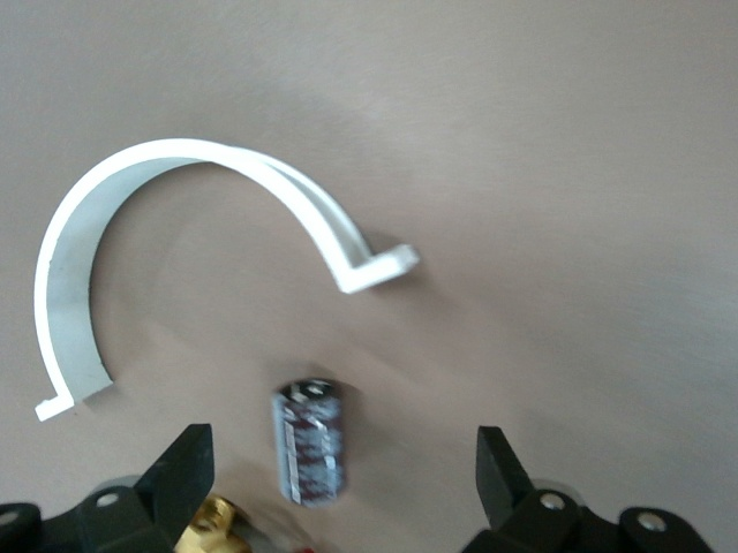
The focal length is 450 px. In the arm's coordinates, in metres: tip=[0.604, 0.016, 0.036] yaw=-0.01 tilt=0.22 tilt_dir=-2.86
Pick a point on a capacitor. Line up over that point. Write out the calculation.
Capacitor: pixel (310, 445)
Spot straight below the gripper: (368, 403)
Gap right in the image ≈ -0.020 m
Gap up in the image ≈ -0.010 m
Image right, in the arm's axes = (cos(yaw), sin(yaw)) = (cos(-0.01), sin(-0.01)) = (1.000, -0.010)
Image up, in the arm's axes = (-sin(yaw), cos(yaw)) = (0.010, 1.000)
Move = gap right * image right + gap up * image up = -0.020 * (1.000, -0.010) + (-0.010) * (0.010, 1.000) = (-0.020, -0.010) m
Goal = tip + move = (0.604, 0.016) + (-0.020, -0.010) = (0.584, 0.006) m
Distance to move = sqrt((-0.020)^2 + (-0.010)^2) = 0.022 m
Lined up to begin with (within 0.02 m)? 0.022 >= 0.02, so no
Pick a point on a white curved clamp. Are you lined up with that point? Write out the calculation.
White curved clamp: pixel (73, 267)
Spot straight below the gripper: (368, 403)
Gap right in the image ≈ -0.142 m
Gap up in the image ≈ 0.063 m
Image right, in the arm's axes = (cos(yaw), sin(yaw)) = (cos(-0.01), sin(-0.01)) = (1.000, -0.010)
Image up, in the arm's axes = (-sin(yaw), cos(yaw)) = (0.010, 1.000)
Move = gap right * image right + gap up * image up = -0.142 * (1.000, -0.010) + 0.063 * (0.010, 1.000) = (-0.141, 0.064) m
Goal = tip + move = (0.604, 0.016) + (-0.141, 0.064) = (0.463, 0.080) m
Distance to move = sqrt((-0.141)^2 + 0.064^2) = 0.155 m
Lined up (within 0.02 m)? 0.155 >= 0.02, so no
